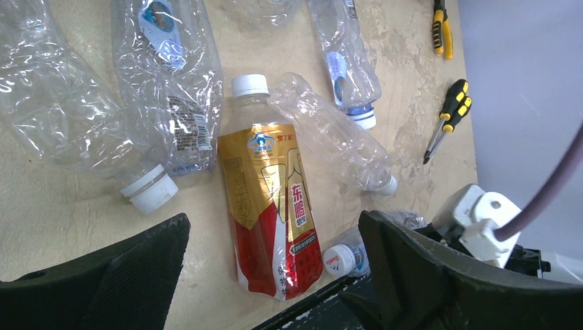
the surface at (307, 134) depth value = 28.1 cm
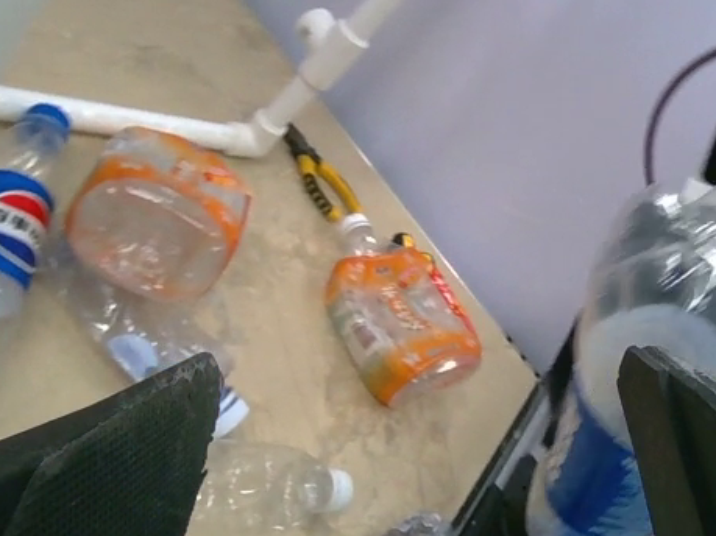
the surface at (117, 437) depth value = 10.7 cm
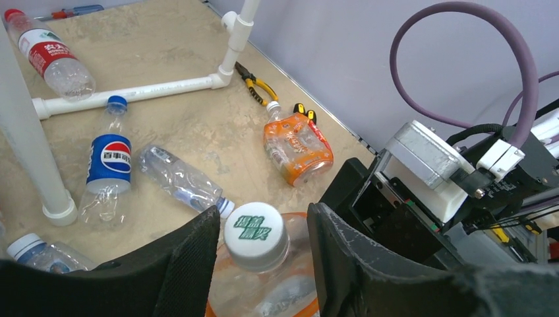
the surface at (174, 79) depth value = 61.6 cm
